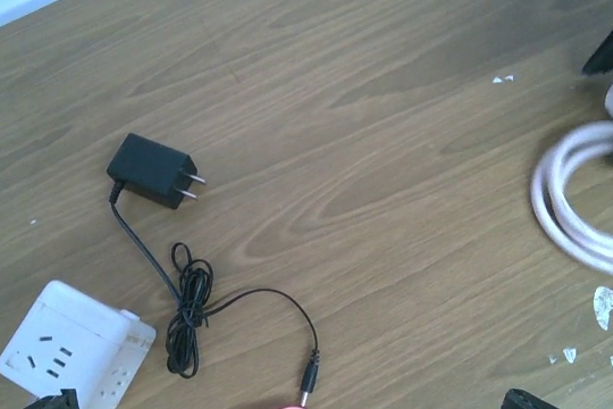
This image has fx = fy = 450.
For it to be horizontally centred in the picture, the black adapter plug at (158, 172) would have to travel to the right.
The vertical direction in the picture that takes the white block at (82, 344) to the black adapter plug is up.
For it to be horizontally centred in the picture, the white block at (82, 344) would have to travel to the right.
